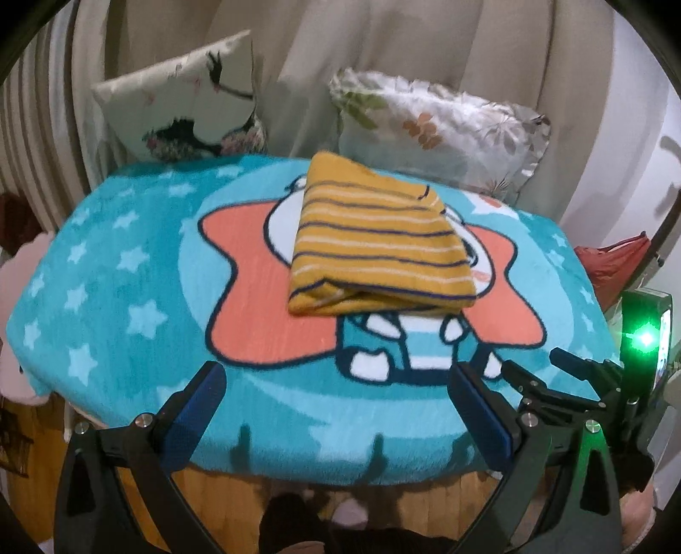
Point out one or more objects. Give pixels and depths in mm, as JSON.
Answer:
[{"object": "fluffy teal cartoon blanket", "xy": [128, 273], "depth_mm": 267}]

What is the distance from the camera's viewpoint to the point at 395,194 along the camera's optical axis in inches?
13.54

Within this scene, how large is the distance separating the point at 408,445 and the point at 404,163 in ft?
1.616

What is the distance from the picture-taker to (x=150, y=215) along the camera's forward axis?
1.115 ft

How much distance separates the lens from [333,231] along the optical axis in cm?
29.1

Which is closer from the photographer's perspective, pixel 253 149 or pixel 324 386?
pixel 324 386

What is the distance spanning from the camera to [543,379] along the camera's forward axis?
24.8 centimetres

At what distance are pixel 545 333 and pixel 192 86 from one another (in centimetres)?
67.9

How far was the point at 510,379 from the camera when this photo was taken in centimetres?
17.8

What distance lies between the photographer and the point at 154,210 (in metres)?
0.348

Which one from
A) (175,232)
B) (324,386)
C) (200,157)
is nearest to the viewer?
(324,386)

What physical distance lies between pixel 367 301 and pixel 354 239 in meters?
0.072

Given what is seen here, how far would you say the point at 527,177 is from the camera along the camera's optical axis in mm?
466

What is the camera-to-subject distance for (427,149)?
0.446 meters

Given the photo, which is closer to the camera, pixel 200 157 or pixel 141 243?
pixel 141 243

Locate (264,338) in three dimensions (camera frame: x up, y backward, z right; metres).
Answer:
(-0.051, -0.246, -0.073)

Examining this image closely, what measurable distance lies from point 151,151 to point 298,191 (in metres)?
0.355

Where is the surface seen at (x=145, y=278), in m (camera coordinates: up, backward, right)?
(0.010, -0.267, -0.246)
